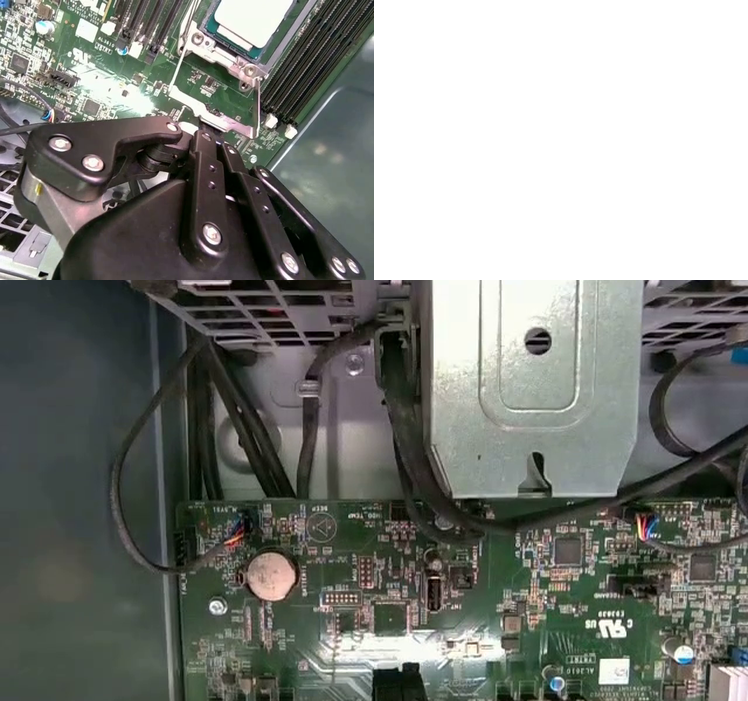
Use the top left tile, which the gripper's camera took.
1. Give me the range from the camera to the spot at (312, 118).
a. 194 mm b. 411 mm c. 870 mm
a
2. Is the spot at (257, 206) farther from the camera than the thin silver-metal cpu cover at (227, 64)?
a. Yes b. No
b
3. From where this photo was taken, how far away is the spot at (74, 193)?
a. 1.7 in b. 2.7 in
b
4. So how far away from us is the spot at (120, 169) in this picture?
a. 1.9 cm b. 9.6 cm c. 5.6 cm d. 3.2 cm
b
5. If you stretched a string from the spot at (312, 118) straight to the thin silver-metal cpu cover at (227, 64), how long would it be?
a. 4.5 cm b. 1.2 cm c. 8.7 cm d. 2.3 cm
c
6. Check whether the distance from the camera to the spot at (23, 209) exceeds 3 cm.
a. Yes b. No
a
